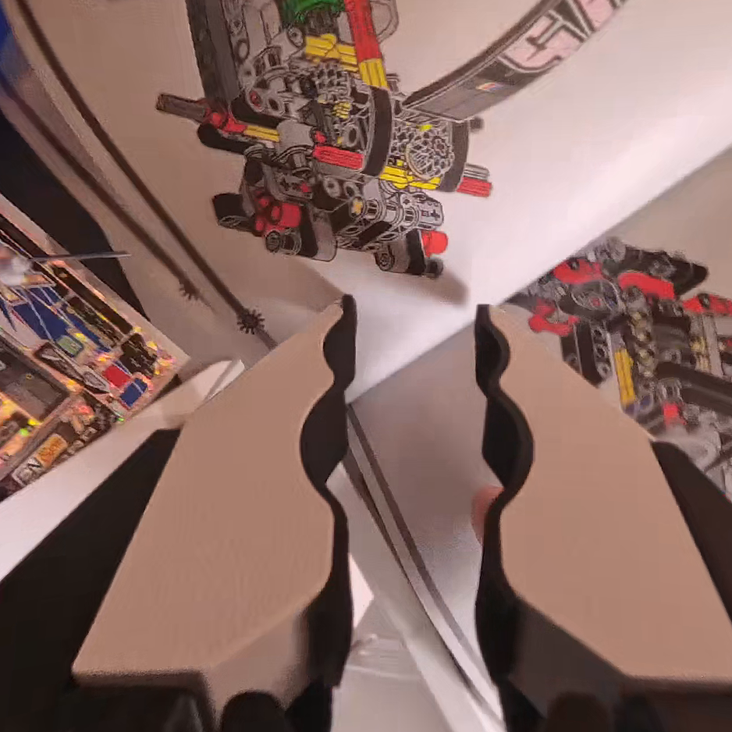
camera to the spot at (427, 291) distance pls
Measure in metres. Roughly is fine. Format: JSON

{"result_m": 0.15}

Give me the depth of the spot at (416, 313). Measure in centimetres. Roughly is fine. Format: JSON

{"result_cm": 16}

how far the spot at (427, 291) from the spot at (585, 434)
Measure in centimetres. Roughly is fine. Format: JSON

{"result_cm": 7}

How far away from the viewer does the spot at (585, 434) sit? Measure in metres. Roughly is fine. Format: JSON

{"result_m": 0.09}

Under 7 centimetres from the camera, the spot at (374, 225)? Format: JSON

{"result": false}

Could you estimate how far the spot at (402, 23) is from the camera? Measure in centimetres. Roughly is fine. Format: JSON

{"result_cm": 15}

